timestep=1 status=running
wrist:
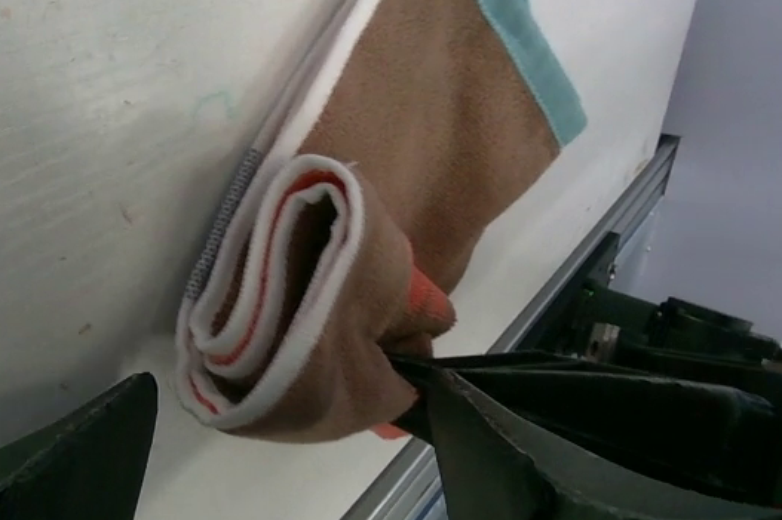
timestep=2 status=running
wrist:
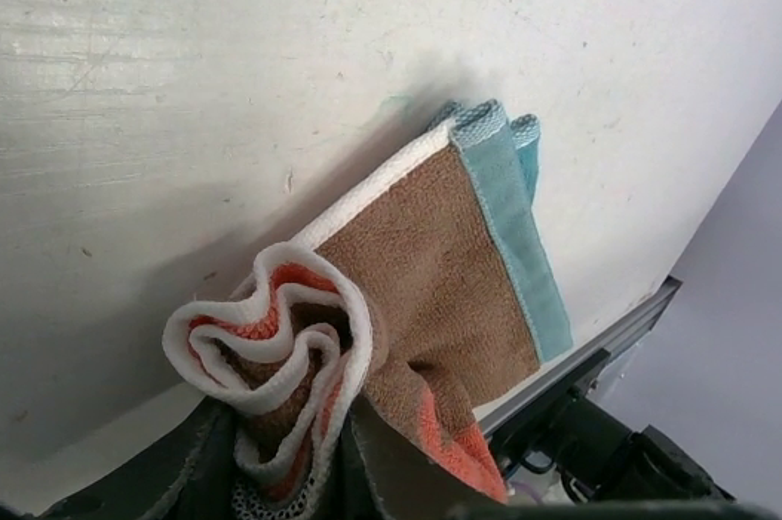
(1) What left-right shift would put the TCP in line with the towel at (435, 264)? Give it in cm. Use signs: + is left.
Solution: -4.0
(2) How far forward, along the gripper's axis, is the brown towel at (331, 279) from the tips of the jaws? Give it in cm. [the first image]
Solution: 0.9
